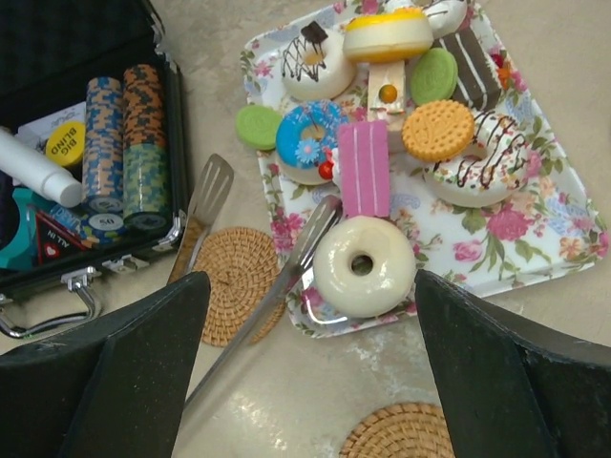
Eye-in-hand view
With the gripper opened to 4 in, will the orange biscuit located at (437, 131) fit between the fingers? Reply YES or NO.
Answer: YES
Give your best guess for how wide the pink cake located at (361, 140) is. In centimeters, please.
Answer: It measures about 3.2 cm.
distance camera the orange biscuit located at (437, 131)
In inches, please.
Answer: Around 9.8 in.
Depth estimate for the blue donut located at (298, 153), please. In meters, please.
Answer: Maybe 0.283 m.
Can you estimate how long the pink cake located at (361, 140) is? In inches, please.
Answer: About 2.5 in.
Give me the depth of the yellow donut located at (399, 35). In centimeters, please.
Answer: Estimated at 25.9 cm.
